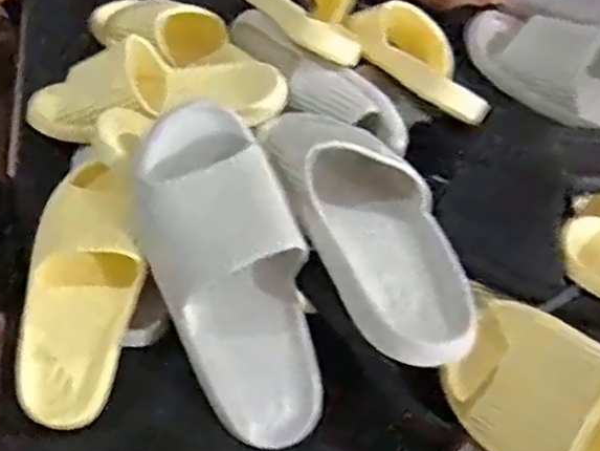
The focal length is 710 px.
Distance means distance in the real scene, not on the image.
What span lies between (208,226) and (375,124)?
0.769 ft

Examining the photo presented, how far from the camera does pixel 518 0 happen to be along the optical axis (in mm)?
994

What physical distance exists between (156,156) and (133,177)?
2.7cm

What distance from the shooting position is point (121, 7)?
82.5cm

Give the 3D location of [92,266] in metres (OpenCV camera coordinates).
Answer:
(-0.176, 0.035, 0.585)

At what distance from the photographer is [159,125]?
0.580 metres

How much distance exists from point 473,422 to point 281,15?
0.466 metres

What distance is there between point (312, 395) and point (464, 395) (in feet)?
0.365

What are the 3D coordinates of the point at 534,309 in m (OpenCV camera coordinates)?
(0.160, 0.063, 0.589)

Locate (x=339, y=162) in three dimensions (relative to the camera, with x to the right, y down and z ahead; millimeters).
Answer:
(30, -60, 724)

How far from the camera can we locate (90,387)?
1.840 feet

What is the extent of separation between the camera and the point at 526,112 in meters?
0.853

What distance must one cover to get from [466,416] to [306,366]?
0.120 m

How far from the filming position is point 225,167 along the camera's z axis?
21.94 inches

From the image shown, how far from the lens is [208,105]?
586 millimetres

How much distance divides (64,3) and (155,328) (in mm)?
456

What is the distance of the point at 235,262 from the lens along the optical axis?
0.563m

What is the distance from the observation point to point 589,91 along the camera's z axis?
934 mm
